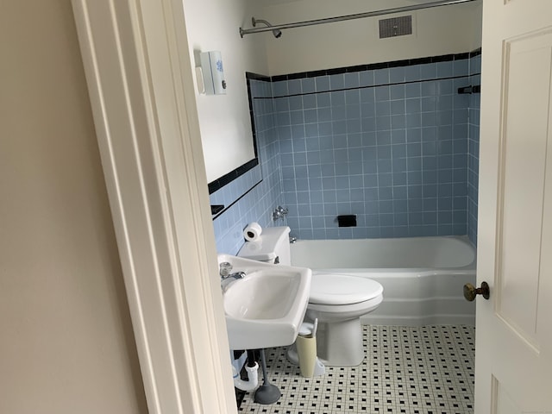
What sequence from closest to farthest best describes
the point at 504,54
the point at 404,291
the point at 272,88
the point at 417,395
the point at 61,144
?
the point at 61,144, the point at 504,54, the point at 417,395, the point at 404,291, the point at 272,88

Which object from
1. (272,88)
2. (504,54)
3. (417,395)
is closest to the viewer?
(504,54)

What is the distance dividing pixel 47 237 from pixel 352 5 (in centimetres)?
304

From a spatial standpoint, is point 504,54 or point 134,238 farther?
point 504,54

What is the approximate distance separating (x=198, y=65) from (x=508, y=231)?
1493 mm

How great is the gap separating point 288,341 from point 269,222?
1.69m

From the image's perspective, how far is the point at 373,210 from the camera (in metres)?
3.48

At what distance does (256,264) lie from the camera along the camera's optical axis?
6.46ft

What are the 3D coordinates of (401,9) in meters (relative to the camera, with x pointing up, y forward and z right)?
(1.16, 2.47, 0.74)

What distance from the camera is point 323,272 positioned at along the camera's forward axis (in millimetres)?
2773

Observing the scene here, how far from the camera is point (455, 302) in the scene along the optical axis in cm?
277

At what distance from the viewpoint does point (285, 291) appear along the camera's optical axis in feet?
6.00

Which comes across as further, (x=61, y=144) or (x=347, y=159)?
(x=347, y=159)

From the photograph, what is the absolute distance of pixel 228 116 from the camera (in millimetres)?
2348

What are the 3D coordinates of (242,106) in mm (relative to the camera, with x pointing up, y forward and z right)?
(632, 2633, -209)

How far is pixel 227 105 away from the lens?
2.34 metres

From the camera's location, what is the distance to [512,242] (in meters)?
1.06

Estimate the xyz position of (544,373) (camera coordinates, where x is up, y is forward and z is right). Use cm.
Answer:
(-38, 96, 62)

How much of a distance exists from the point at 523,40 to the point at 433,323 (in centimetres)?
226

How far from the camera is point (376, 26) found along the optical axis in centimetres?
311

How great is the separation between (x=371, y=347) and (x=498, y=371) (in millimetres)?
1493

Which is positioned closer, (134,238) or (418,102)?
(134,238)

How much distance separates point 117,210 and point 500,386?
3.83ft
